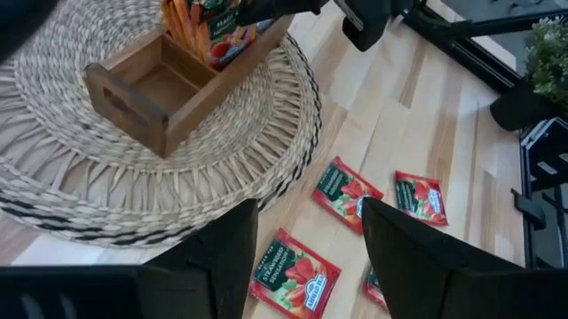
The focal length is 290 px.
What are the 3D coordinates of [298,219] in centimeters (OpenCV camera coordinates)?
(1.4, 5.9, 29.8)

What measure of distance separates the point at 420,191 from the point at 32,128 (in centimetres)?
41.5

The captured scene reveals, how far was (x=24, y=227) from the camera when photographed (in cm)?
21.2

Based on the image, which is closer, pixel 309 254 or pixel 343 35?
pixel 309 254

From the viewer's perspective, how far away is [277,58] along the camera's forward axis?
0.38 metres

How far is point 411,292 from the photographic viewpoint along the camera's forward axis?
7.3cm

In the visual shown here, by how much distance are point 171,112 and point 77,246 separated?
138mm

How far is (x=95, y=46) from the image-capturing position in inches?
11.47

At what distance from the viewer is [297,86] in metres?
0.37

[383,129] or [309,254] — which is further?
[383,129]

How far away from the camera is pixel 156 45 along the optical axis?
0.27 meters

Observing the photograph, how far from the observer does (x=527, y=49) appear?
44.9 centimetres

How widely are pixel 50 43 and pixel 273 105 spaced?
22.9cm

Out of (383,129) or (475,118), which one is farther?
(475,118)

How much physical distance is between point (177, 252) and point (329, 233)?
0.835ft

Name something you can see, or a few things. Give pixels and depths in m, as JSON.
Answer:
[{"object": "red sachet", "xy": [293, 271], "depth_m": 0.268}]

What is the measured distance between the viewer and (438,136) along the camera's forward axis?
444 mm

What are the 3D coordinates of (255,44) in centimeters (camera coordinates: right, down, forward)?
(-3.2, -12.5, 30.6)
